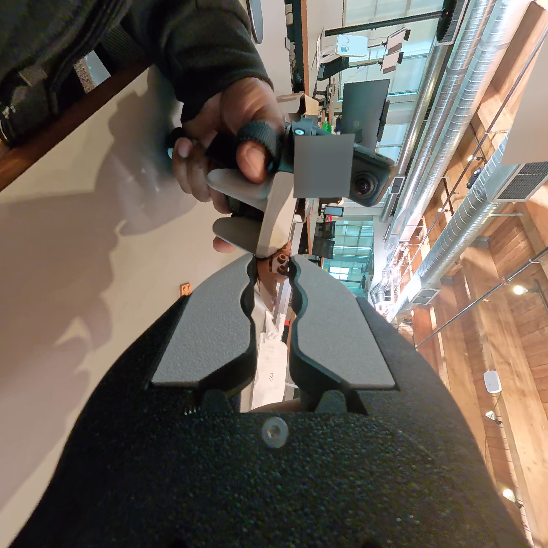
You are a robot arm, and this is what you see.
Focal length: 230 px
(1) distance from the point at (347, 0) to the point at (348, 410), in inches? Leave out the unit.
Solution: 287.7
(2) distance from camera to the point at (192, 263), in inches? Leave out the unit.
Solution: 10.3
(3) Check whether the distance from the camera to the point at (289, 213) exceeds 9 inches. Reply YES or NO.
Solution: NO
